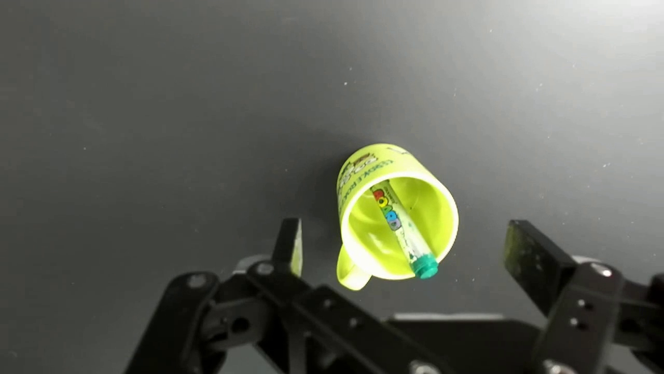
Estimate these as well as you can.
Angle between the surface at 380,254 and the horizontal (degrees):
84
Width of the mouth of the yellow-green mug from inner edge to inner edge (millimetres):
79
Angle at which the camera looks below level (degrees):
71
